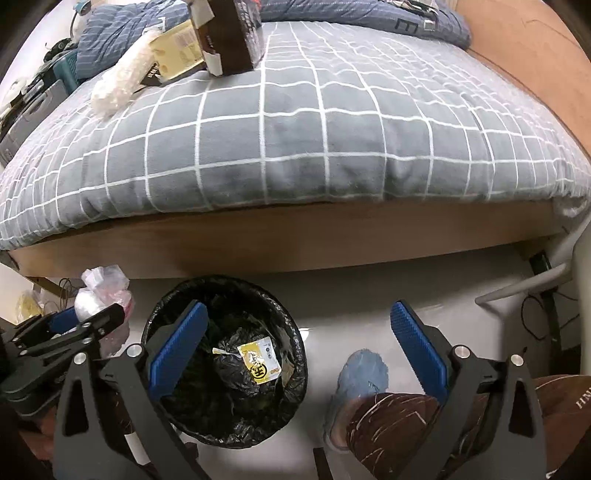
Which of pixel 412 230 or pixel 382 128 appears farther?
pixel 412 230

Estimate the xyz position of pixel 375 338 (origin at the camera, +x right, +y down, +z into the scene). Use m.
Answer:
(0.198, 0.258, 0.541)

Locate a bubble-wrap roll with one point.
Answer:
[122,81]

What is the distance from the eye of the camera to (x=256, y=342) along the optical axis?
1.725 feet

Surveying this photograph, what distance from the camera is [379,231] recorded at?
10.90 inches

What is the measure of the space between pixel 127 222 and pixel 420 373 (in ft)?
0.980

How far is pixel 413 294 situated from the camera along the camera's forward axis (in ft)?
1.957

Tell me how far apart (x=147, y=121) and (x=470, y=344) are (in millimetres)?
868

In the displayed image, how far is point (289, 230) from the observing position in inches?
10.14

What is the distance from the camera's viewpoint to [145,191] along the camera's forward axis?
6.05 inches

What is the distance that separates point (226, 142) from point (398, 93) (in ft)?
0.535

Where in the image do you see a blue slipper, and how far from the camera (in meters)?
[362, 373], 0.458 meters

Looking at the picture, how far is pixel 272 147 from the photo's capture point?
0.507ft

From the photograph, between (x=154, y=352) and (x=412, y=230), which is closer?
(x=154, y=352)

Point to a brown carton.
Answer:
(236, 33)

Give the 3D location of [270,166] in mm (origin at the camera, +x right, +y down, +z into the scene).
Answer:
(-22, -54, 159)

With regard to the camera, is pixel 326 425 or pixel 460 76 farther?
pixel 326 425

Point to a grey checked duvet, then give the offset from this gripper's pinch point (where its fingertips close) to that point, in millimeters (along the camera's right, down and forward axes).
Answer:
[295, 129], offset (-5, -118, 24)

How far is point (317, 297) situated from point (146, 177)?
52.2 centimetres

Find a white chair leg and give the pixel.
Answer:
[517, 291]

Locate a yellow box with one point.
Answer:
[177, 51]

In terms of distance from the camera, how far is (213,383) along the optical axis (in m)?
0.419

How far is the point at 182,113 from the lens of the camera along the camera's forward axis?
146mm
